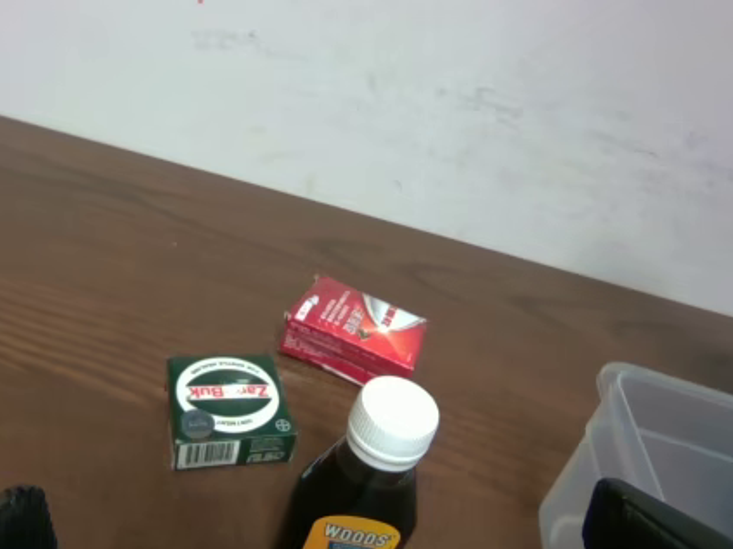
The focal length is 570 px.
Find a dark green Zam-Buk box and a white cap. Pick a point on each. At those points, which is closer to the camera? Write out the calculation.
Dark green Zam-Buk box: pixel (229, 414), depth: about 29.3 cm
White cap: pixel (395, 414), depth: about 19.5 cm
Depths: 19.5 < 29.3
Answer: white cap
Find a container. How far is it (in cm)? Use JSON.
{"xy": [720, 452], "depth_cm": 31.5}
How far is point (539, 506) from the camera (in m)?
0.324
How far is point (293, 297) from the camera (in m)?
0.447
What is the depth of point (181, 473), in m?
0.288
